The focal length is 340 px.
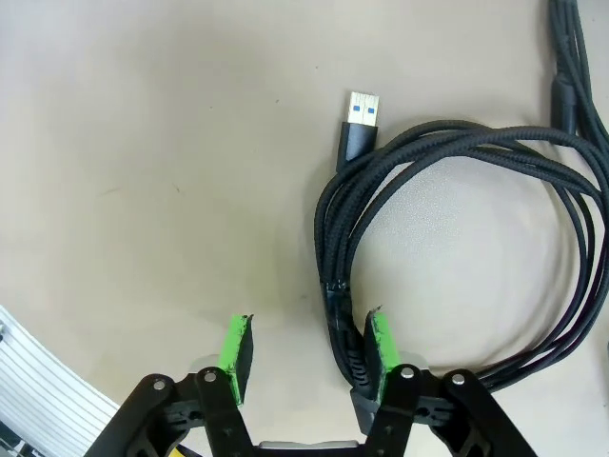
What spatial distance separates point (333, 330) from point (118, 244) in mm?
112

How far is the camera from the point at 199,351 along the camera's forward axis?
6.89 inches

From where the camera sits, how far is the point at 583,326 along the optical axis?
0.484ft

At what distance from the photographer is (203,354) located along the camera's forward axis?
0.176m

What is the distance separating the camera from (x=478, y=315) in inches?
6.68

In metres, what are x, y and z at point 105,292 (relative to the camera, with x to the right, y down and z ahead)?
(-0.107, 0.031, 0.162)

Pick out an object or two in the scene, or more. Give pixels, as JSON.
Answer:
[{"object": "black braided cable", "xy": [447, 143]}]

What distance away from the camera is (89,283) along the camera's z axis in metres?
0.160

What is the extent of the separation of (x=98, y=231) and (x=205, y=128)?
7.6 cm

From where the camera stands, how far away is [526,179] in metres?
0.143

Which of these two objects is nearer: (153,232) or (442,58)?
(442,58)

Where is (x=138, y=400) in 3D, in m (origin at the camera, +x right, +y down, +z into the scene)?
(-0.048, 0.048, 0.084)

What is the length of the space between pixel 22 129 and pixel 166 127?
88 millimetres

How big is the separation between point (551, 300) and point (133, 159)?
23.9 cm

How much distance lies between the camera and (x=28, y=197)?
0.466ft

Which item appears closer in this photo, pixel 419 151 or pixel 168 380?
pixel 168 380

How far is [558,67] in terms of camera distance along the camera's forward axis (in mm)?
116
